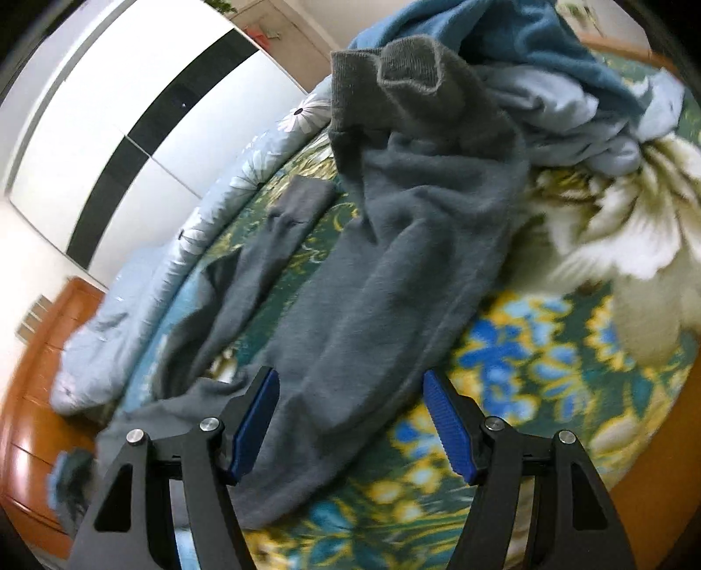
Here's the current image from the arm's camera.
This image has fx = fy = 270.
The depth of the point at 168,361 is 26.2 cm.
The depth of the point at 306,94 is 143.9 cm.
The depth of the point at 345,262 is 19.4 cm.
The depth of the point at 309,386 is 12.8 cm.
The depth of the point at 183,170 is 139.9 cm.
